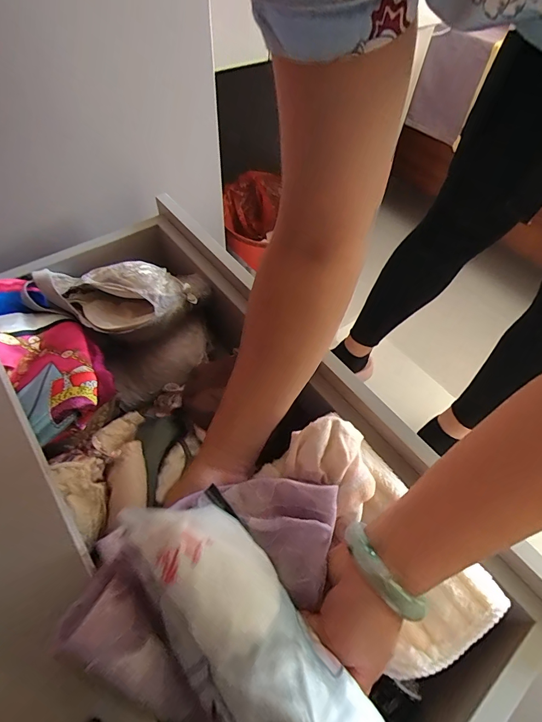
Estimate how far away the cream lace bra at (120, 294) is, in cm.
47.9
